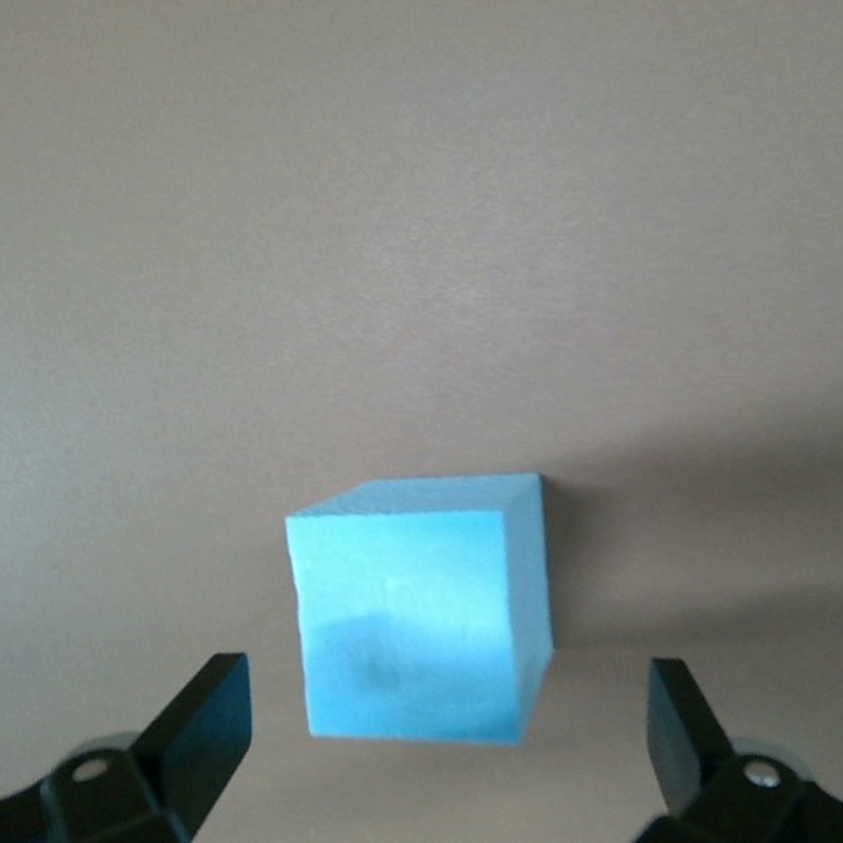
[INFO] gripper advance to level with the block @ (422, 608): 0.2 in
